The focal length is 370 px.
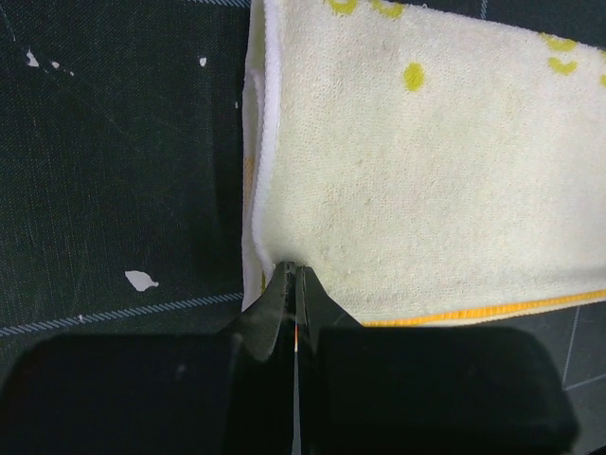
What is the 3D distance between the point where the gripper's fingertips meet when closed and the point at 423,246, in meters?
0.060

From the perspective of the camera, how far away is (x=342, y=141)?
0.139m

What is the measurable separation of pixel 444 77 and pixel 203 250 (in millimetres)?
116

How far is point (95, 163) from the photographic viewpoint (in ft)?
0.400

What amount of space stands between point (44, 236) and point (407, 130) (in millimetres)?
136

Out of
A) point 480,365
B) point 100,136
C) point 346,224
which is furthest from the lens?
point 346,224

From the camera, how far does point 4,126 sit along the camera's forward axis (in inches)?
4.37

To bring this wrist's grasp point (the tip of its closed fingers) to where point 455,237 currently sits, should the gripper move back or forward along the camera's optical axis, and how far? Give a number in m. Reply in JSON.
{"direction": "forward", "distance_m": 0.021}

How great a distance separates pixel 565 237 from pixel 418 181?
10.4 cm

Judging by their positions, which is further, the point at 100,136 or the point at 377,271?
the point at 377,271

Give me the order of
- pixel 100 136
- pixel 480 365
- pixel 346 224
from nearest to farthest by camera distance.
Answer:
pixel 480 365 → pixel 100 136 → pixel 346 224

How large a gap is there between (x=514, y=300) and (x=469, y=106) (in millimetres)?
105

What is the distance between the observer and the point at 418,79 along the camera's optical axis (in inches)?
5.56

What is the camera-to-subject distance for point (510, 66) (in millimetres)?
156

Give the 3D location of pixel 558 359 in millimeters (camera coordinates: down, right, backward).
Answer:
(87, 171, -247)

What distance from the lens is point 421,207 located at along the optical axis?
0.160 metres

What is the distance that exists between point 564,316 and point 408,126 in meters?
0.184

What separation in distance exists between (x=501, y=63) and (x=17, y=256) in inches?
7.68

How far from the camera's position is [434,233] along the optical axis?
6.53 inches

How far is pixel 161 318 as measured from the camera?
0.142 m

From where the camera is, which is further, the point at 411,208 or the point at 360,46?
the point at 411,208

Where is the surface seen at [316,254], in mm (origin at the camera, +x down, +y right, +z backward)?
(10, 5, -149)

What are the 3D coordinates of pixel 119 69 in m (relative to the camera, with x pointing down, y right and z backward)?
(-0.052, -0.059, -0.119)

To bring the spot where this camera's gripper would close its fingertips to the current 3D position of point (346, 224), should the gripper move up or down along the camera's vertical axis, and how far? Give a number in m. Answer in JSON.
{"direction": "up", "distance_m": 0.020}

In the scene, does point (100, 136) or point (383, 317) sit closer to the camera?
point (100, 136)

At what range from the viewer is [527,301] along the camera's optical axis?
0.647 ft

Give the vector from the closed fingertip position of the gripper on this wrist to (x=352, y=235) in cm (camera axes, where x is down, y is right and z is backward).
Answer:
(-1.6, 2.3, -0.3)
